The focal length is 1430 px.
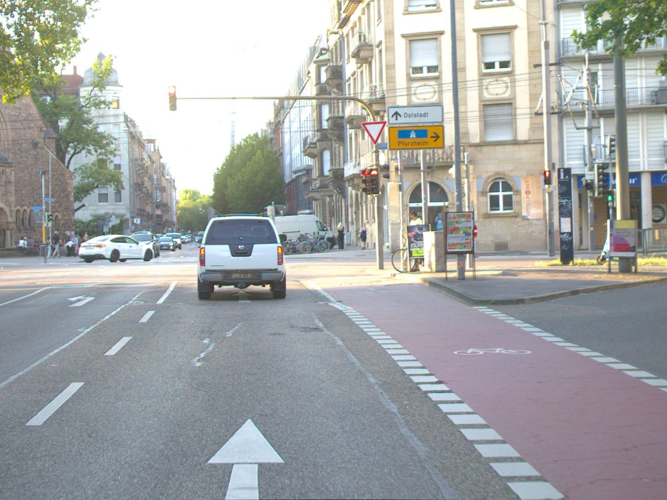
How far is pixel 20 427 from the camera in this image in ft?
34.7

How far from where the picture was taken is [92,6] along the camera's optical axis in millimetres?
43068

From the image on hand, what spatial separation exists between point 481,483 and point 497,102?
67399mm

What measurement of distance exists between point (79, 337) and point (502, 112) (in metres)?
57.6

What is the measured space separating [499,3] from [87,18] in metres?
35.0

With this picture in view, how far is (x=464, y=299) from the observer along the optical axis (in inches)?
1013

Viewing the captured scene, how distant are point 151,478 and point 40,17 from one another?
35574mm

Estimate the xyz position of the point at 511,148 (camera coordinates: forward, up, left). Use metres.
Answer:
(74.30, 5.28, -9.27)

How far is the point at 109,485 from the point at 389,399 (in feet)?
13.7

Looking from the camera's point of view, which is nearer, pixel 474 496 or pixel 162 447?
pixel 474 496

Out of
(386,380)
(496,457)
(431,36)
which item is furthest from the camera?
(431,36)

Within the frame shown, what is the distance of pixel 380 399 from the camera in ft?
39.2

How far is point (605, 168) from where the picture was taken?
61868 mm

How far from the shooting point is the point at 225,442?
9841 millimetres

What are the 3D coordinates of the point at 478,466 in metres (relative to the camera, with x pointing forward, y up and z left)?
(8.88, -1.34, -0.90)

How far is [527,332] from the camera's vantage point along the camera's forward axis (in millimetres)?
18659

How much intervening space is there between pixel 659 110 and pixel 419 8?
45.0ft

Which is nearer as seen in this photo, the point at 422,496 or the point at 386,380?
the point at 422,496

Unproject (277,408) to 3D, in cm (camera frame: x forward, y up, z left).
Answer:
(1155, -127, 45)

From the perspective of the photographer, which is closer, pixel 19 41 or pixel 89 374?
pixel 89 374

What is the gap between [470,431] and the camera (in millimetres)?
10327

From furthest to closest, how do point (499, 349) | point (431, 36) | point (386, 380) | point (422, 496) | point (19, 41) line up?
point (431, 36), point (19, 41), point (499, 349), point (386, 380), point (422, 496)

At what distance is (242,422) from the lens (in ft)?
35.5
